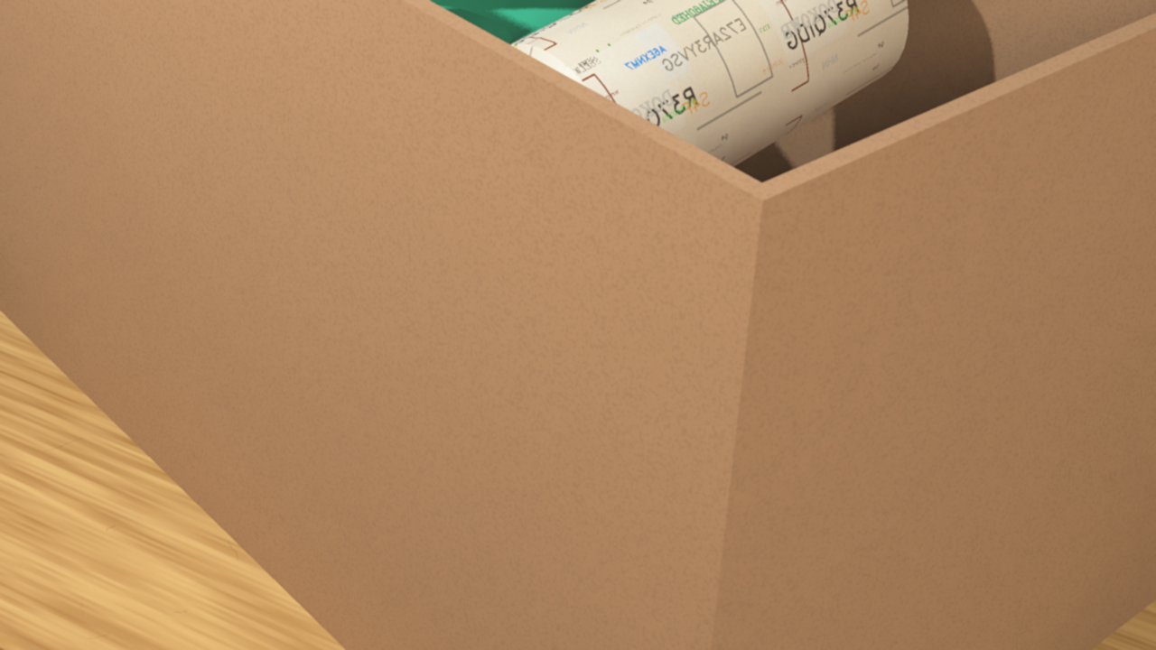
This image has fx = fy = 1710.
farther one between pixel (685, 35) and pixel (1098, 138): Pixel (685, 35)
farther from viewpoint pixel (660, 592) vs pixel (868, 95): Pixel (868, 95)
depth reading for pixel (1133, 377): 445 millimeters
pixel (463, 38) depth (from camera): 349 millimeters
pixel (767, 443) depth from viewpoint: 336 millimeters
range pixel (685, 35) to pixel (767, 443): 192 millimeters
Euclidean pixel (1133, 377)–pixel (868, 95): 203 millimeters
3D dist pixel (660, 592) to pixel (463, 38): 124 millimeters
